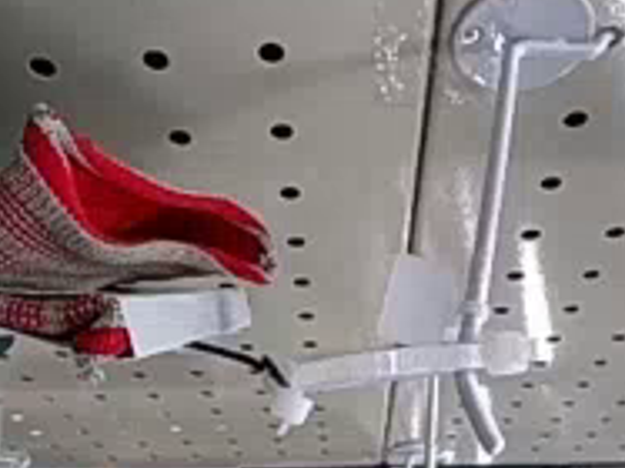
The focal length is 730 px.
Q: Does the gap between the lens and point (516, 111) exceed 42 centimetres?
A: No
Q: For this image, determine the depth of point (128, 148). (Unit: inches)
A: Point (128, 148) sits about 8.3 inches away.
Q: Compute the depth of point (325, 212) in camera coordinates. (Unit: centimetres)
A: Approximately 23.8 centimetres.
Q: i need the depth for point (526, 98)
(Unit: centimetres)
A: Maybe 19.6 centimetres.
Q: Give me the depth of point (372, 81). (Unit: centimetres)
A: Somewhere near 19.0 centimetres.
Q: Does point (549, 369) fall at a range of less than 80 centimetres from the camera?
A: Yes
